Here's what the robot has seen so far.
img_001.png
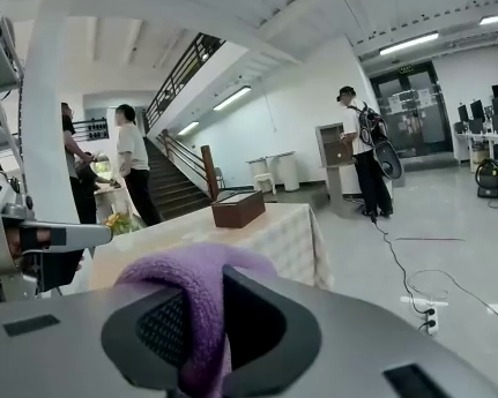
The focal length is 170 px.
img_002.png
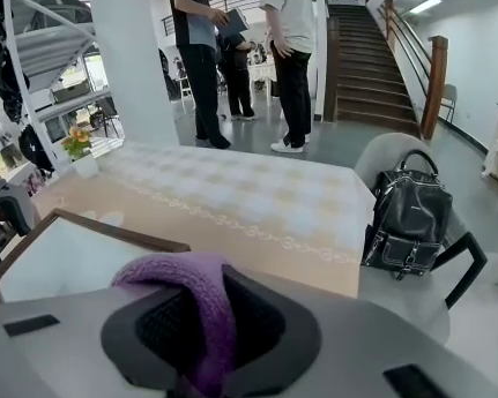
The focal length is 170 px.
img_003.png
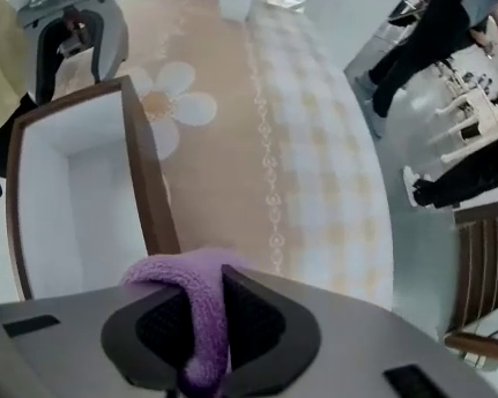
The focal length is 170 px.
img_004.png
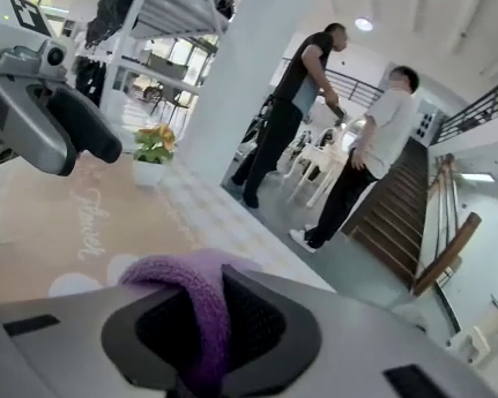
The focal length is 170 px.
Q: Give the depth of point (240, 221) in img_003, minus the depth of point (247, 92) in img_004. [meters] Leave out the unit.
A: -0.57
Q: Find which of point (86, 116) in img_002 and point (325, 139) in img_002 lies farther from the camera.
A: point (86, 116) in img_002
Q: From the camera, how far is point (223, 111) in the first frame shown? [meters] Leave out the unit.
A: 4.46
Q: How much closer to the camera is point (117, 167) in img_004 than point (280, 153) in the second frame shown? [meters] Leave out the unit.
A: 1.11
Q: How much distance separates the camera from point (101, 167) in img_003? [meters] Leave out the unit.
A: 0.16
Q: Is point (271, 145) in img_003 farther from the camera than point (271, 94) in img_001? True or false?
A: False
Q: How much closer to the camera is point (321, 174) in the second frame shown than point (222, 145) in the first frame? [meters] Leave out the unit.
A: 4.54
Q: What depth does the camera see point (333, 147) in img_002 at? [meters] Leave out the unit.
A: 1.55
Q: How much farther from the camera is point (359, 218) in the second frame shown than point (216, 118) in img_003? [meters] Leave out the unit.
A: 0.04
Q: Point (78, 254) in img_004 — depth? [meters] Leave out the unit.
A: 0.17
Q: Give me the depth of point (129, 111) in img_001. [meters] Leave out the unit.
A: 1.54
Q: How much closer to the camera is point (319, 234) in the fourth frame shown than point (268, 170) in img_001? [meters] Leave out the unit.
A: 2.47
